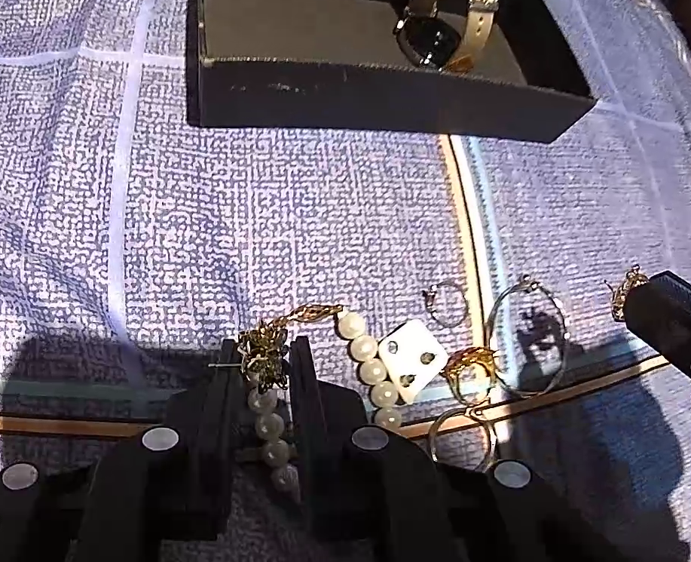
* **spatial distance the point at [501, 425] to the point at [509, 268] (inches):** 2.8
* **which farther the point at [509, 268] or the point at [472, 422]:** point at [509, 268]
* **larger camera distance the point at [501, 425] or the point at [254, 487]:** point at [501, 425]
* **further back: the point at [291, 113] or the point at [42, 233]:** point at [291, 113]
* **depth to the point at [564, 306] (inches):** 8.3
